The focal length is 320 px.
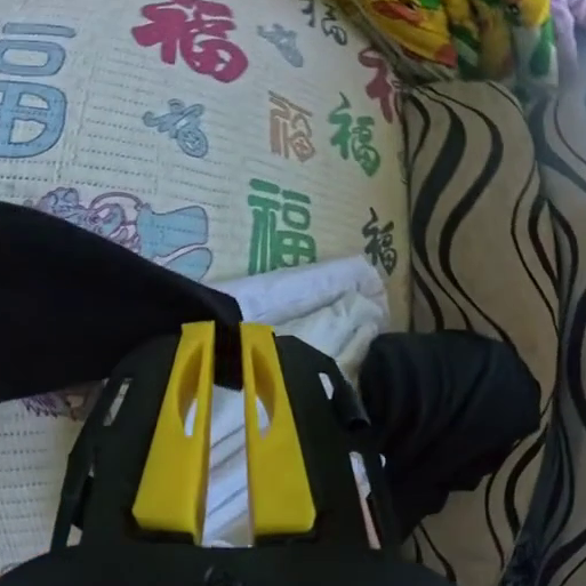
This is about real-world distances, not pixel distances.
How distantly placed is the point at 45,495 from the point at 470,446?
32.2 centimetres

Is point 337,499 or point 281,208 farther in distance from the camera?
point 281,208

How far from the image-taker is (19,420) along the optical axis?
12.5cm

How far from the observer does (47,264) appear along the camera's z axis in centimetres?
13.3

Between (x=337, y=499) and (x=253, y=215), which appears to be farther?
(x=253, y=215)

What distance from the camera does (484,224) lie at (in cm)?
34.9

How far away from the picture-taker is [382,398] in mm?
213

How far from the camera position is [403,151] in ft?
1.390

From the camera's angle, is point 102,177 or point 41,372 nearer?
point 41,372

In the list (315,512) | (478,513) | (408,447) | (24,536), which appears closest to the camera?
(315,512)

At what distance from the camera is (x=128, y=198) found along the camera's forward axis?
17.9cm

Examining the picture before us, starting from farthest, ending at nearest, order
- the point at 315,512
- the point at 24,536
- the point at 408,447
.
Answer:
the point at 408,447 → the point at 24,536 → the point at 315,512

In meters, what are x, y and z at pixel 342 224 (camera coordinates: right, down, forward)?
(0.050, -0.069, 0.323)

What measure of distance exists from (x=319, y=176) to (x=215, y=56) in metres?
0.144

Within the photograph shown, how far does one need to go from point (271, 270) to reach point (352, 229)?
0.393ft

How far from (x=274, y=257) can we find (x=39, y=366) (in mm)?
187

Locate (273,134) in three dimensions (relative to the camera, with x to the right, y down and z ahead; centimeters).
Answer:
(-1.3, -14.0, 26.8)

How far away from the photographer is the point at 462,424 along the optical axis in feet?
0.752

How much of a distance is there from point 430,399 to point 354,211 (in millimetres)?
205

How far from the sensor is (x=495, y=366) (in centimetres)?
23.1

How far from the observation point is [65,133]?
0.499 feet

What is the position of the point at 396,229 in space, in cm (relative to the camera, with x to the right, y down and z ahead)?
(13.0, -8.0, 39.4)

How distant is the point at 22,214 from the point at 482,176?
1.466ft
